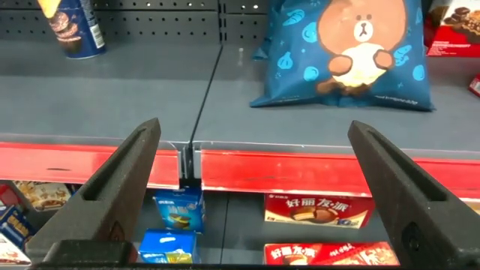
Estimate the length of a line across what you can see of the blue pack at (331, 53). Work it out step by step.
Real span ≈ 16.3 cm
Endpoints: (269, 52), (425, 55)
Span in pixels = √((425 - 269)² + (55 - 52)²) = 156 px
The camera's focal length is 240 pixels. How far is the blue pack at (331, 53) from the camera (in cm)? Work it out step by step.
Depth = focal length · real span / span in pixels = 240 · 16.3 / 156 = 25.1 cm
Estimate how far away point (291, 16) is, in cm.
26.7
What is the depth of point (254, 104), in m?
0.294
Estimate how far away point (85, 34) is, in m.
0.388
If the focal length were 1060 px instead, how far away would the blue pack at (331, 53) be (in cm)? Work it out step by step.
Depth = focal length · real span / span in pixels = 1060 · 16.3 / 156 = 110.8 cm
